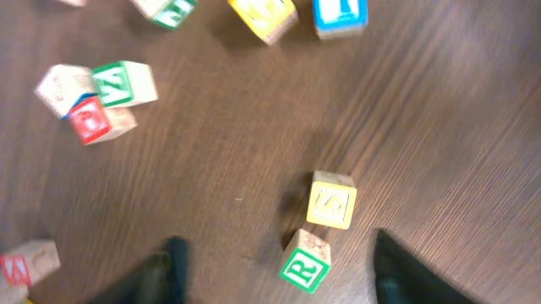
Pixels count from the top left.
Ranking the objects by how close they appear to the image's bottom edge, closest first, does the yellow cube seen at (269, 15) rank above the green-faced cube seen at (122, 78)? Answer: No
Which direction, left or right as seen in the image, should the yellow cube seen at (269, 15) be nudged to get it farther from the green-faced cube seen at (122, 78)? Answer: Right
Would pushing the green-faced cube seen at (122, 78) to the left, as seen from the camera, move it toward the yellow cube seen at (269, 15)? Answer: No
